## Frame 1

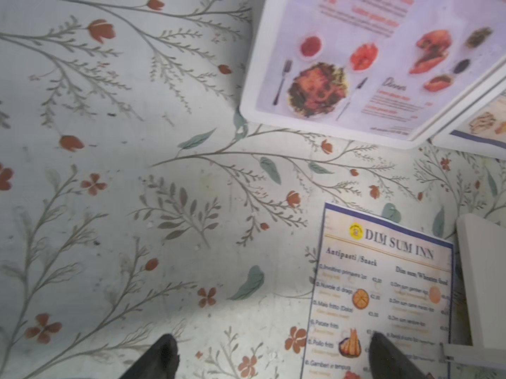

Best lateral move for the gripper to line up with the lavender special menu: right.
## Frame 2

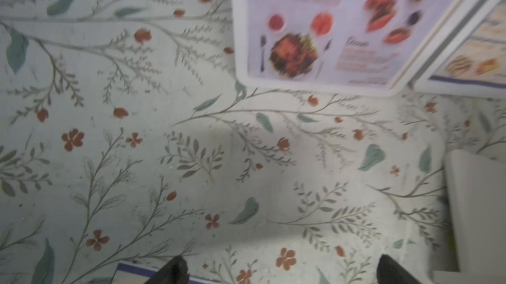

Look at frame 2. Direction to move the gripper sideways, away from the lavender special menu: left.
